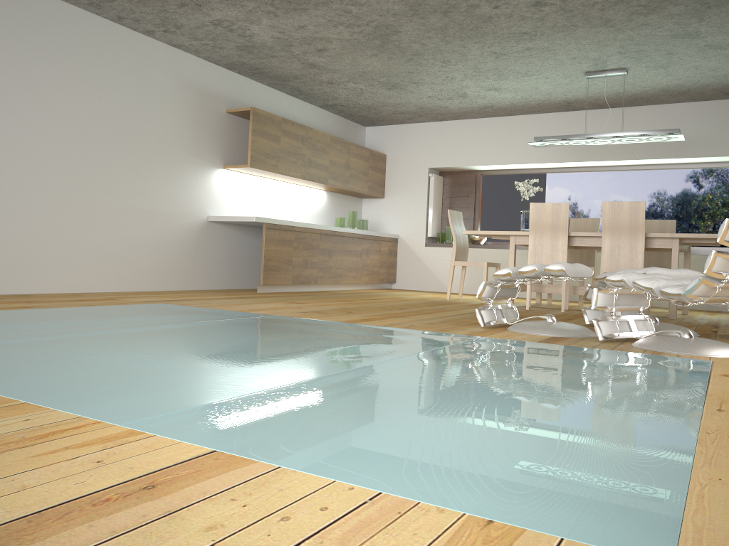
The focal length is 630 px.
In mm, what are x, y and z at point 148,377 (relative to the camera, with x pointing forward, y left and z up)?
(1942, 665, -381)

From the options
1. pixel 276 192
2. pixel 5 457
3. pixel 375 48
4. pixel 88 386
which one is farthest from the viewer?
pixel 276 192

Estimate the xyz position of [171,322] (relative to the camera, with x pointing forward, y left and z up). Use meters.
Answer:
(3.51, 1.07, -0.38)

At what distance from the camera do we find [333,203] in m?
8.97

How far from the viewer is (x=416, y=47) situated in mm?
6006

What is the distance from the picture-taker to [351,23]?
17.9 feet

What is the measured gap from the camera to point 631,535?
938 millimetres

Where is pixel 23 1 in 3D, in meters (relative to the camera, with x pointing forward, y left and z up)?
(4.98, 2.69, 2.00)

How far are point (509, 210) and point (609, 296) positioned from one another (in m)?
5.54

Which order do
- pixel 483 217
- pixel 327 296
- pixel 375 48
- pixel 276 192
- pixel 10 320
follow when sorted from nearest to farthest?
pixel 10 320 < pixel 375 48 < pixel 327 296 < pixel 276 192 < pixel 483 217

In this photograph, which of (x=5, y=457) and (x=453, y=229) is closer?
(x=5, y=457)

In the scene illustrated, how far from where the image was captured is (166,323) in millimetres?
3425

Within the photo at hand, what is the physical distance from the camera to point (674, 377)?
2.42m

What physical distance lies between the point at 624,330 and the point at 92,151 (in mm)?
4558

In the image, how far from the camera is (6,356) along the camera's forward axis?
220 cm

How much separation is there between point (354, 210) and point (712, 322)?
528 cm

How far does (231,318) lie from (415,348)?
1.42 metres

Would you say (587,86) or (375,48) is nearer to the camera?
(375,48)

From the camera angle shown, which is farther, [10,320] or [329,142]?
[329,142]

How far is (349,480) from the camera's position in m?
1.12

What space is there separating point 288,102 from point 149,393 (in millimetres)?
6680

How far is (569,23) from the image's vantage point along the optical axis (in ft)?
17.3

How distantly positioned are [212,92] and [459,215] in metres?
3.08
